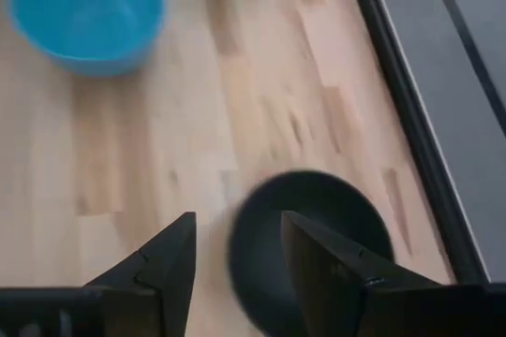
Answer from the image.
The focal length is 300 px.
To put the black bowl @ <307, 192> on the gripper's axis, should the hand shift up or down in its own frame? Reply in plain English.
To aim directly at the black bowl @ <307, 192>, the end effector must shift, in its own frame, down.
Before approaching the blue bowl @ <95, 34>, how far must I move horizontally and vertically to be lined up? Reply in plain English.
To aim the arm at the blue bowl @ <95, 34>, jog it 147 mm left and 81 mm up.
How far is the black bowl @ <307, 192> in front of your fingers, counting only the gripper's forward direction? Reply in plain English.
The along-axis distance from the fingertips to the black bowl @ <307, 192> works out to 179 mm.
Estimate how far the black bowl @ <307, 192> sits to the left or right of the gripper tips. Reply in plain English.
The side offset from the fingertips to the black bowl @ <307, 192> works out to 86 mm right.
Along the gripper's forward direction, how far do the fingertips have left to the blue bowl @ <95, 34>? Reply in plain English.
Measured along the approach axis, the fingertips are short of the blue bowl @ <95, 34> by 294 mm.
